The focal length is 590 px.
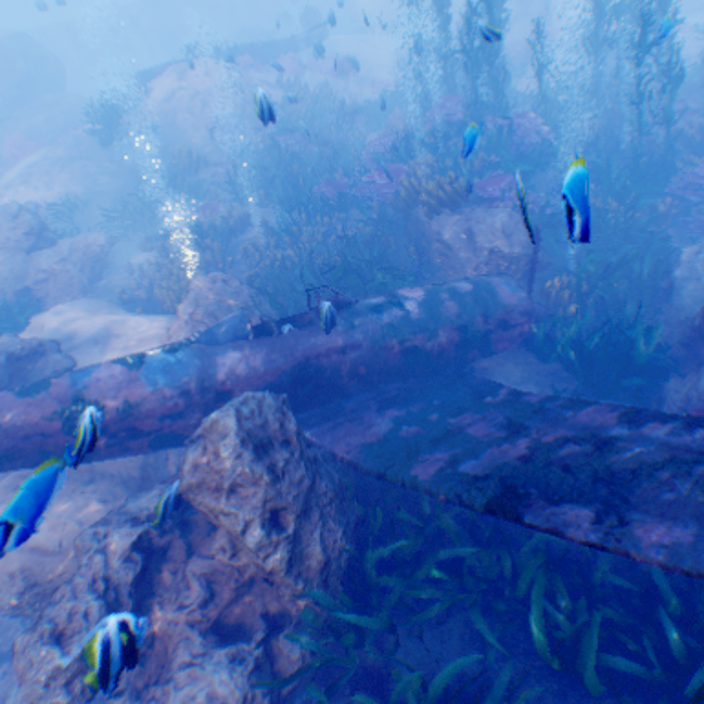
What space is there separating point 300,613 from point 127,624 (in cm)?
256

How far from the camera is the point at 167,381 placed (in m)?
7.89

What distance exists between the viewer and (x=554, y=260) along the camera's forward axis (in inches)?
485

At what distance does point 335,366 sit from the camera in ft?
28.4

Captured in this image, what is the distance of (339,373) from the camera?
8.71 metres

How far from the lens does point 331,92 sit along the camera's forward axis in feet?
79.2

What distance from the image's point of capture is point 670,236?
42.8 ft

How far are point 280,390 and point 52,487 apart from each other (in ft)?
14.6

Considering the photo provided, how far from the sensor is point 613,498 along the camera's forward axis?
492 cm

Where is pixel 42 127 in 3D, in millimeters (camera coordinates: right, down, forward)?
(-14126, -10339, 25393)

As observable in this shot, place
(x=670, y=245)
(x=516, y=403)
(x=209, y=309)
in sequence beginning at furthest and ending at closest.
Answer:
(x=670, y=245), (x=209, y=309), (x=516, y=403)

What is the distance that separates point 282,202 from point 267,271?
4621 mm

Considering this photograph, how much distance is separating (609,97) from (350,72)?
1593 cm

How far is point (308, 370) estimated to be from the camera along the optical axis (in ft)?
28.0

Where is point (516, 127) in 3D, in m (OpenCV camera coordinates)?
(4.51, -6.21, 15.34)

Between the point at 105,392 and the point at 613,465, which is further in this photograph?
the point at 105,392

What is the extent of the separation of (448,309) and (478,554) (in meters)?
3.96

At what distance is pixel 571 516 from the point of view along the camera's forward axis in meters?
4.85

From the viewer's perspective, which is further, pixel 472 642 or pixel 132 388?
pixel 132 388

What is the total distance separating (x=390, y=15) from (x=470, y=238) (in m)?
29.8

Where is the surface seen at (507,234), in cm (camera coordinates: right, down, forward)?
(310, -239, 1147)

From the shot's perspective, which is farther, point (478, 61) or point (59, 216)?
point (59, 216)

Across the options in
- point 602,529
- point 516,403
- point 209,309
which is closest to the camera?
point 602,529
